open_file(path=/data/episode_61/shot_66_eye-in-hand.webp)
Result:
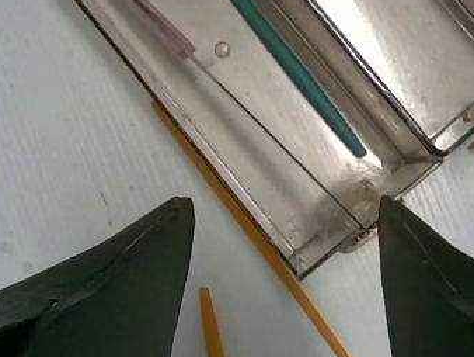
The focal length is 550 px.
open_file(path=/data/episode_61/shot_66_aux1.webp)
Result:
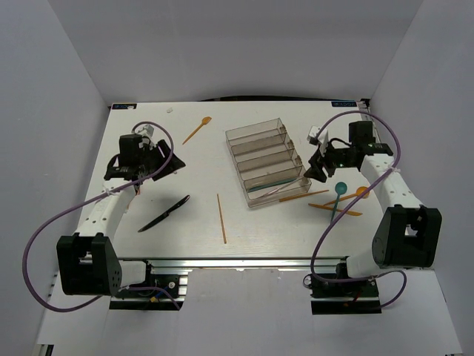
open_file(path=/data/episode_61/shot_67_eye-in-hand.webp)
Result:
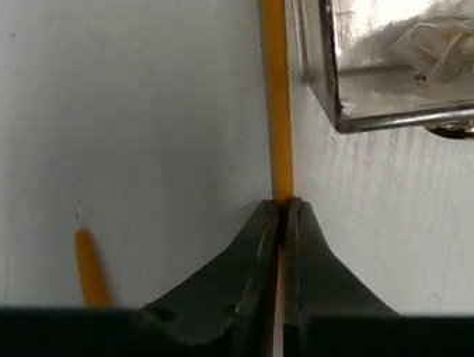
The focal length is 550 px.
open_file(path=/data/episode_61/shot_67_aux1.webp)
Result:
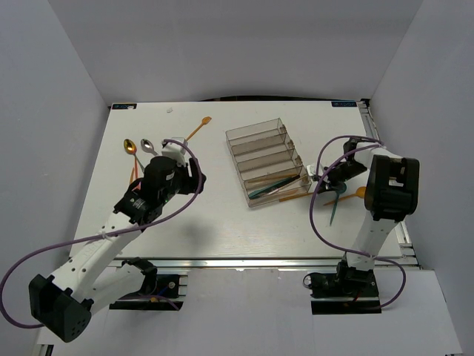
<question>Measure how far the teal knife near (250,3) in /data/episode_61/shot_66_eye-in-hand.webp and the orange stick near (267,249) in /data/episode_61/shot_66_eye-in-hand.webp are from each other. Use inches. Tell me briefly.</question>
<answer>Approximately 5.1 inches.</answer>
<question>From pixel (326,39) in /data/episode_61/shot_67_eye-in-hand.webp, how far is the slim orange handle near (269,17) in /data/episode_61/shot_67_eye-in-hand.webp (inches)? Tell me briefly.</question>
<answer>Straight line: 2.2 inches.</answer>
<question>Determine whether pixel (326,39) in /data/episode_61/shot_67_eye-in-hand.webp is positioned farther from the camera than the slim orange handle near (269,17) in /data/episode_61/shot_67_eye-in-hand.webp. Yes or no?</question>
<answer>No</answer>
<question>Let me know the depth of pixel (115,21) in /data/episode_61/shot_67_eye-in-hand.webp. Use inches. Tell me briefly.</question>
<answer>Roughly 5.5 inches from the viewpoint.</answer>
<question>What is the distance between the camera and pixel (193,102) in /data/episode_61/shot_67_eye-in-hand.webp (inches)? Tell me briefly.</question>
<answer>The camera is 5.7 inches from pixel (193,102) in /data/episode_61/shot_67_eye-in-hand.webp.</answer>
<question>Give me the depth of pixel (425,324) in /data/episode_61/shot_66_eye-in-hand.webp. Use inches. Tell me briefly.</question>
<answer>Roughly 3.6 inches from the viewpoint.</answer>
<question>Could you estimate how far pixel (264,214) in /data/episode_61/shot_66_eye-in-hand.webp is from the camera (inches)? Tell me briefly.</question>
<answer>I'd estimate 11.5 inches.</answer>
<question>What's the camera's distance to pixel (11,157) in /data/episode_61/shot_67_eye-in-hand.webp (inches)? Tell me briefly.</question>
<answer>It's about 5.9 inches away.</answer>
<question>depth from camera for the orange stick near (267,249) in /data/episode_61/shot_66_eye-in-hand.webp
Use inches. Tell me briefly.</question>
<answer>It's 11.5 inches away.</answer>
